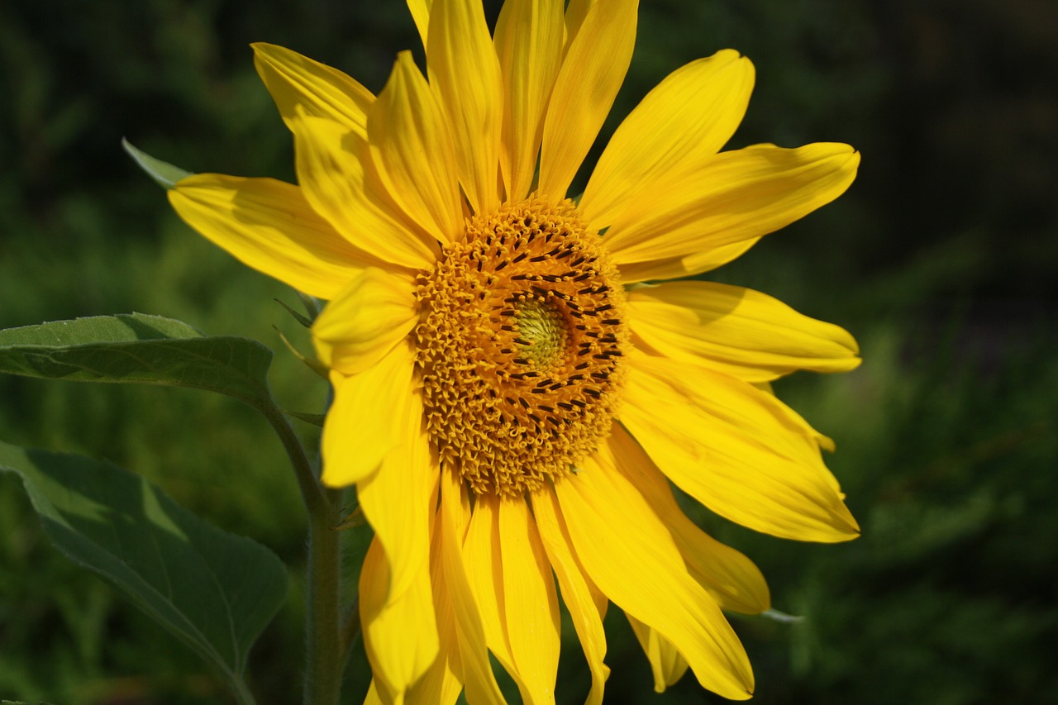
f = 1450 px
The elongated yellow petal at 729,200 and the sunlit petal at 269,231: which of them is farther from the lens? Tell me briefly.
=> The elongated yellow petal sits farther back.
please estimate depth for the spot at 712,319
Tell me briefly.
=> Somewhere near 43.8 centimeters.
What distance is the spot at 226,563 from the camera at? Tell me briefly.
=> It's about 41.9 centimeters away.
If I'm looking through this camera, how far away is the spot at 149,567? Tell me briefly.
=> About 40.6 centimeters.
